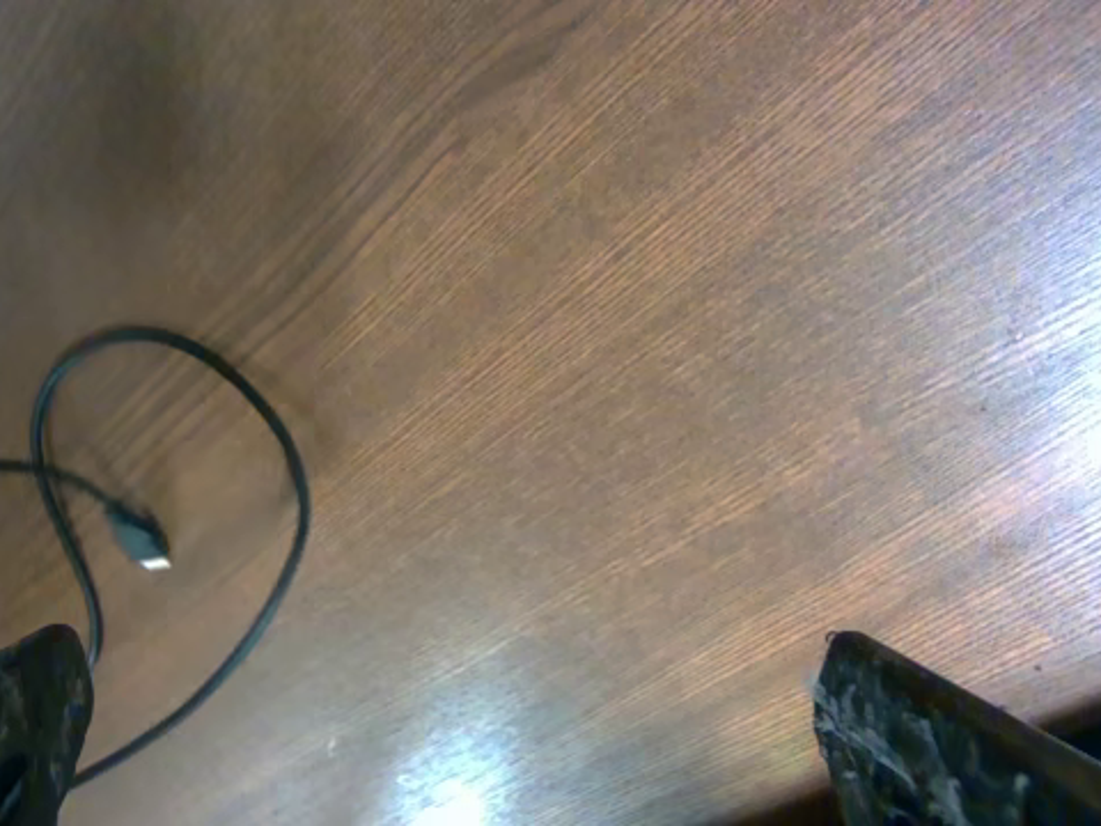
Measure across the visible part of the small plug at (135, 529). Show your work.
Actual span ≈ 4.3 cm
Edge pixels: (120, 504), (160, 571)
Span in the image = sqrt((160 - 120)^2 + (571 - 504)^2) = 78 px
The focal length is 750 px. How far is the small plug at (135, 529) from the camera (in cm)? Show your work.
Depth = focal length * actual span / span in the image = 750 * 4.3 / 78 = 41.3 cm
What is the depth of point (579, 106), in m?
0.28
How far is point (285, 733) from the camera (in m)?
0.41
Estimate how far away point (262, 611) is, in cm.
39.6
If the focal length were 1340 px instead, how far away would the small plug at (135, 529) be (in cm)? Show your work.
Depth = focal length * actual span / span in the image = 1340 * 4.3 / 78 = 73.9 cm
